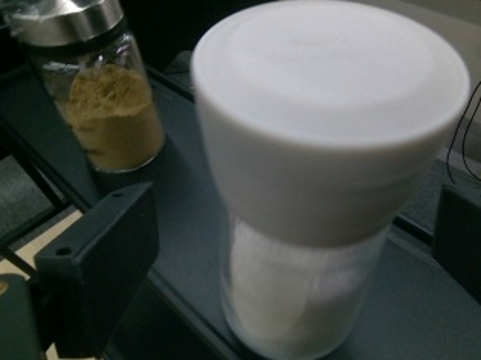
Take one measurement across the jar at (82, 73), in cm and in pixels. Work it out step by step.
True span ~ 7.3 cm
Edge pixels: (47, 93), (137, 45)
Span in pixels = sqrt((137 - 47)**2 + (93 - 45)**2) = 102 px
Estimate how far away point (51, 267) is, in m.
0.063
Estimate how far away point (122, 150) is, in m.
0.268
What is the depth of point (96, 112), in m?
0.245
